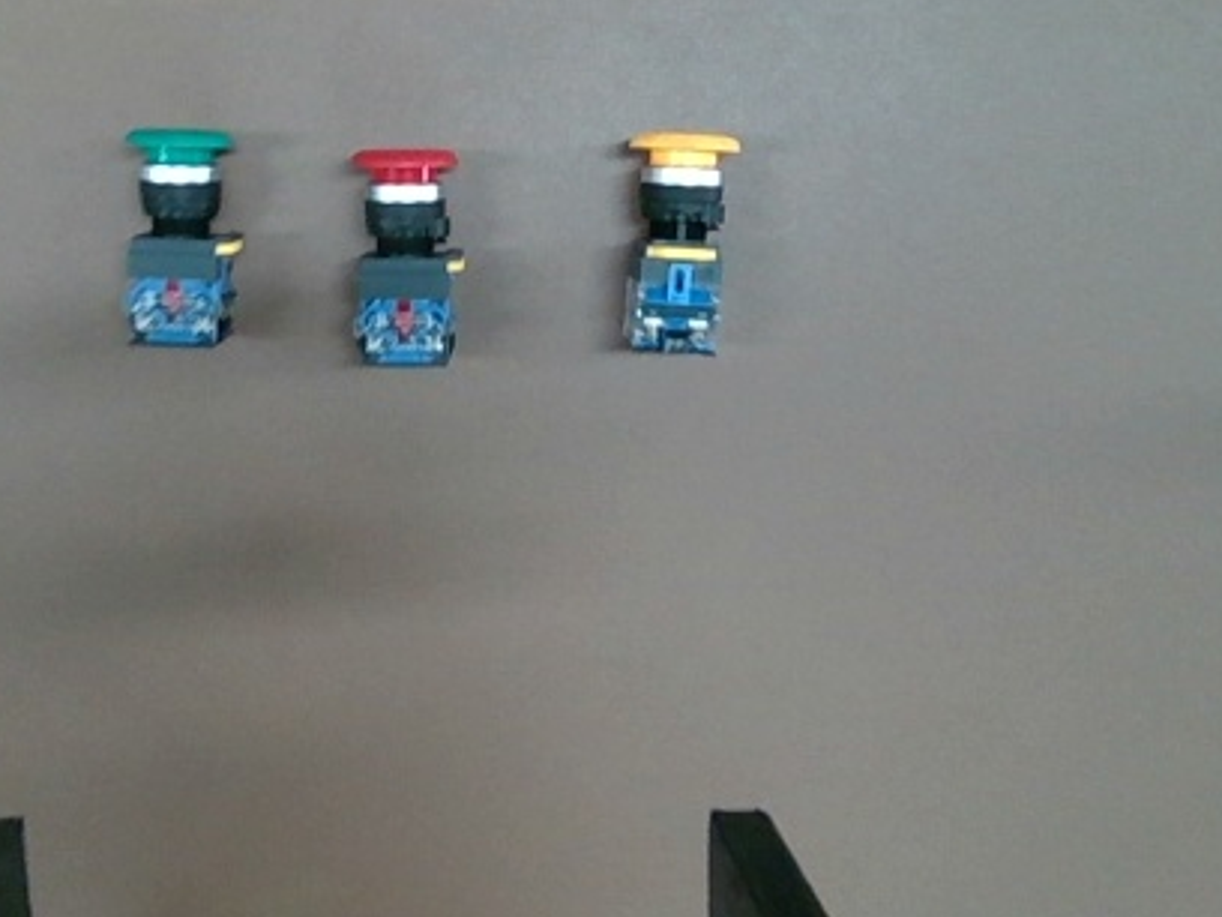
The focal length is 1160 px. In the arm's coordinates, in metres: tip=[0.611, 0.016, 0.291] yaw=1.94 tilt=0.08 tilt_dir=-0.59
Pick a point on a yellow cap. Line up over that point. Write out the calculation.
Yellow cap: pixel (672, 151)
Where the gripper would land: (461, 440)
Error right in the image ~ 0.076 m
Error up in the image ~ 0.109 m
Image right, in the arm's axes = (cos(yaw), sin(yaw)) = (cos(1.94), sin(1.94)) = (-0.361, 0.933)
Image up, in the arm's axes = (-sin(yaw), cos(yaw)) = (-0.933, -0.361)
Move = error right * image right + error up * image up = 0.076 * (-0.361, 0.933) + 0.109 * (-0.933, -0.361) = (-0.129, 0.032) m
New position = tip + move = (0.611, 0.016) + (-0.129, 0.032) = (0.482, 0.048) m
Distance to move = sqrt((-0.129)**2 + 0.032**2) = 0.133 m
Lined up to begin with (within 0.02 m)? 0.133 >= 0.02, so no
